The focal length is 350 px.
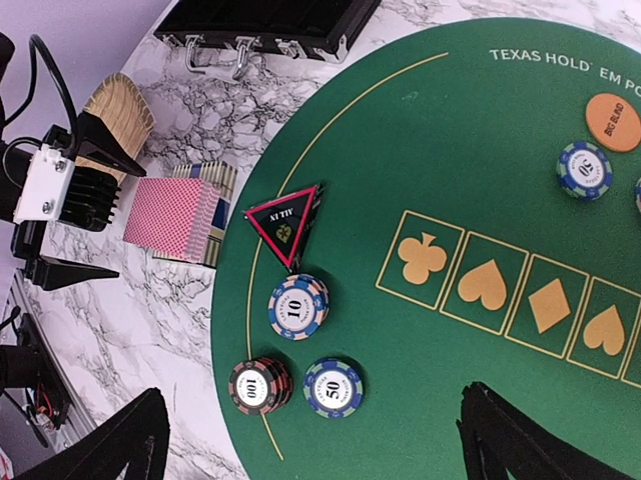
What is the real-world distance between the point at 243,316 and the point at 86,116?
0.661 feet

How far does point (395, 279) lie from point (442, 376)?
7.0cm

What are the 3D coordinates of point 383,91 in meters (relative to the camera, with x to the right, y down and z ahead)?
(0.057, -0.118, 0.257)

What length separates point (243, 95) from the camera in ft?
1.053

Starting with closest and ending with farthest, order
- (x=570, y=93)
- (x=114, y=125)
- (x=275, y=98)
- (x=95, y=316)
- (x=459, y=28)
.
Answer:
1. (x=570, y=93)
2. (x=459, y=28)
3. (x=275, y=98)
4. (x=95, y=316)
5. (x=114, y=125)

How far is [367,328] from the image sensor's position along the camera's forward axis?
219mm

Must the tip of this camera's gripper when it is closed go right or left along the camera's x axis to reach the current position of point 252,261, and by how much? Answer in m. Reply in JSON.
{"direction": "left", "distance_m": 0.047}

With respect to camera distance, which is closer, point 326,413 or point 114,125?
point 326,413

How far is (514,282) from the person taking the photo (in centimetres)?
18.8

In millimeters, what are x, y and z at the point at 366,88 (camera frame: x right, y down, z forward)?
(44, -123, 264)

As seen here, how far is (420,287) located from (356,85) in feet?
0.566

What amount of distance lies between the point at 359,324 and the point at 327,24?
254 mm

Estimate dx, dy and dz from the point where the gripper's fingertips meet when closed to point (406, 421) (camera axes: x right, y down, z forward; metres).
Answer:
(0.058, 0.065, 0.099)

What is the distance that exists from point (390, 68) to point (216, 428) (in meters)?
0.330

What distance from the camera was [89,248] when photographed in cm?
37.2

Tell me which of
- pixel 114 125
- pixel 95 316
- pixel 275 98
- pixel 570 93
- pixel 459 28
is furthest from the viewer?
pixel 114 125

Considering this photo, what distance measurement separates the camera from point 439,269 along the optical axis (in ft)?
0.688

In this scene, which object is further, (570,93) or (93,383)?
(93,383)

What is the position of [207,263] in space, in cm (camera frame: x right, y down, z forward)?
(-8.4, 2.1, 26.8)

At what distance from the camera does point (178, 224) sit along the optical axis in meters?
0.261

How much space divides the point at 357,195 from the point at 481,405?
0.594 ft

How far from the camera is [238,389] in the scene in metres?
0.225

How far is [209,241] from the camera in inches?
10.64

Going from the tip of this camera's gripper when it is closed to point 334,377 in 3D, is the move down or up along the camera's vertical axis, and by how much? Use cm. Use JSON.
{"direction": "down", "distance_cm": 3.9}

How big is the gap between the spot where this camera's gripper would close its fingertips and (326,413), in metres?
0.131

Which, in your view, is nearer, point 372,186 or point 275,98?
point 372,186

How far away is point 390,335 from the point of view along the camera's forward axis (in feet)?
0.694
